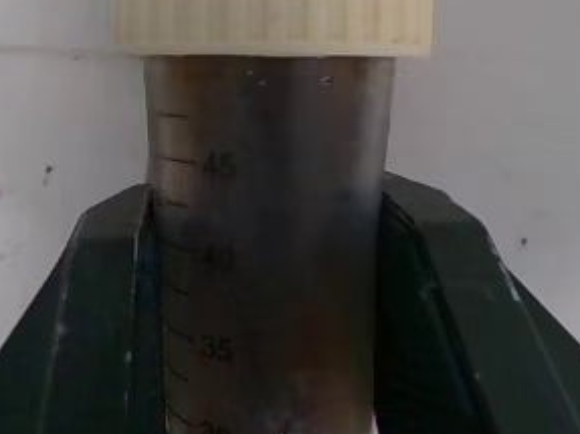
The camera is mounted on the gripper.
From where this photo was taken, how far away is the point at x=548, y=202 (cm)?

Its depth is about 10.8 cm.

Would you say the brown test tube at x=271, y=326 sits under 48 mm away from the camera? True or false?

False.

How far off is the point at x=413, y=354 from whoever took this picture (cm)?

8.0 cm or so.

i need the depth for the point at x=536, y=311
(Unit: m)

I'd estimate 0.074 m.

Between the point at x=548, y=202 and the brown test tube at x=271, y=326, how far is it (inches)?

I get 1.8 in.

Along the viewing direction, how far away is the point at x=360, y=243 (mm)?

Somewhere near 84 mm.

